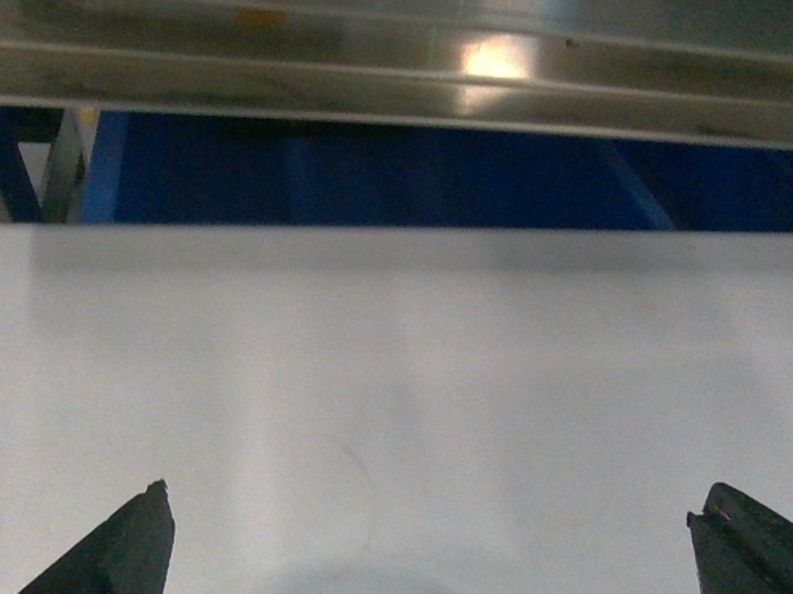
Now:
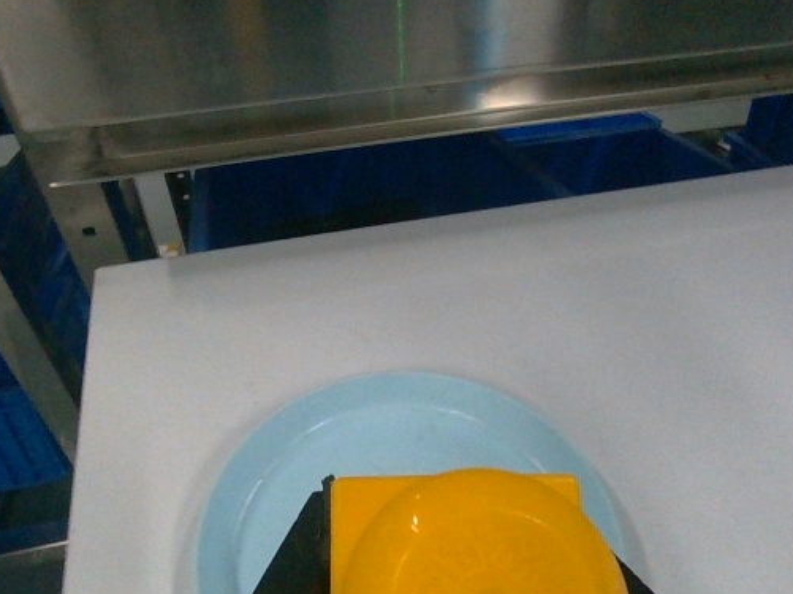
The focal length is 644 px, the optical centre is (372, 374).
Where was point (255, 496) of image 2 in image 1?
out of view
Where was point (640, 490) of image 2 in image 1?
out of view
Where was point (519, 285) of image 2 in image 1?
[605, 390]
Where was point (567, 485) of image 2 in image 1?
moved
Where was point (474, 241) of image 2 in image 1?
[540, 288]
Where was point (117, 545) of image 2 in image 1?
out of view
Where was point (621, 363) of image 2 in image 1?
hidden
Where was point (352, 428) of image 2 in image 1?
out of view
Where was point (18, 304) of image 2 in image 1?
out of view
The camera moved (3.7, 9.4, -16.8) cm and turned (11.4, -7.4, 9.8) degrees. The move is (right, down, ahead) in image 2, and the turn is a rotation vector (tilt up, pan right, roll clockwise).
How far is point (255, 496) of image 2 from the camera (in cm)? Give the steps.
Same point in image 1: out of view, so can't triangulate
Estimated depth ≈ 29.9 cm
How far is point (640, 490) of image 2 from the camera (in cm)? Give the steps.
Same point in image 1: out of view, so can't triangulate
Estimated depth ≈ 30.6 cm
